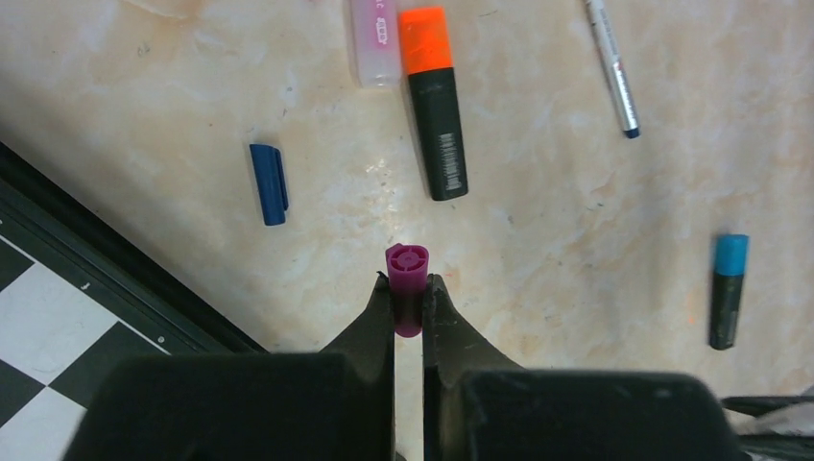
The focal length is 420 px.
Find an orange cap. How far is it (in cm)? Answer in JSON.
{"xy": [422, 23], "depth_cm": 22.2}
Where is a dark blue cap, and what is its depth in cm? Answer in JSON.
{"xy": [267, 157], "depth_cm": 20.7}
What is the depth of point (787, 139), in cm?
38.0
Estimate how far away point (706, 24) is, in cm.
31.9
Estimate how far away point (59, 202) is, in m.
0.174
